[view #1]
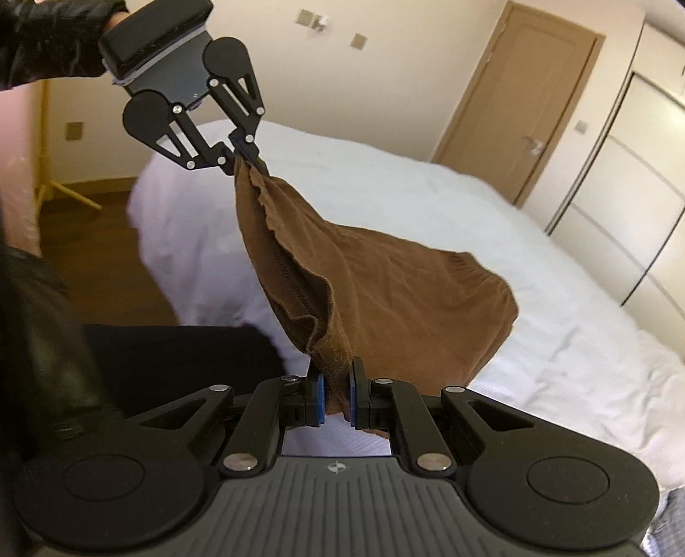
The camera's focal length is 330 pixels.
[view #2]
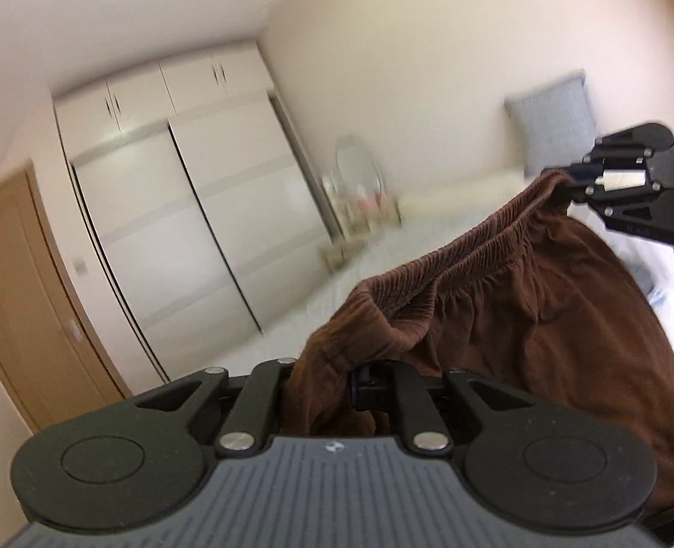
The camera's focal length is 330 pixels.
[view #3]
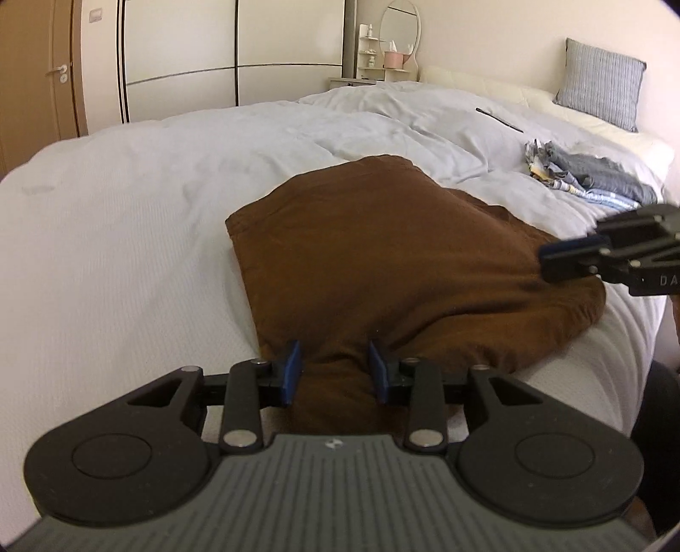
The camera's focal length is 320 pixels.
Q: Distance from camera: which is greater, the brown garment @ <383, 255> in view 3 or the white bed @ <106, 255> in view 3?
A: the white bed
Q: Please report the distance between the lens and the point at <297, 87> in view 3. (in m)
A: 2.05m
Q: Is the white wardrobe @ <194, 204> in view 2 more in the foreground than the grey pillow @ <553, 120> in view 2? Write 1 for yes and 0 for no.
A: 0
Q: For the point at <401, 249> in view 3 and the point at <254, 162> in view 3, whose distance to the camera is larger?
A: the point at <254, 162> in view 3
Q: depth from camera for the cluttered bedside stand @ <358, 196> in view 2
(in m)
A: 2.25m
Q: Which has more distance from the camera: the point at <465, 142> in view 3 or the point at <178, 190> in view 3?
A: the point at <465, 142> in view 3
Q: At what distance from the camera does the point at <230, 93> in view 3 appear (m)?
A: 1.84m
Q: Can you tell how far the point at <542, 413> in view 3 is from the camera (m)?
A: 0.06m
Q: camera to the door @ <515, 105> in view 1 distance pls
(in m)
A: 1.95m
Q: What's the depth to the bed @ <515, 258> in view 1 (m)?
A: 0.79m
